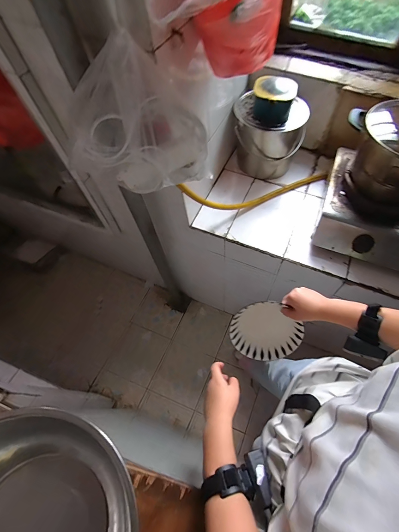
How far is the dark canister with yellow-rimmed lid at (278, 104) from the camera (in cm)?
82.5
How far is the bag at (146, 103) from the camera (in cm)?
49.5
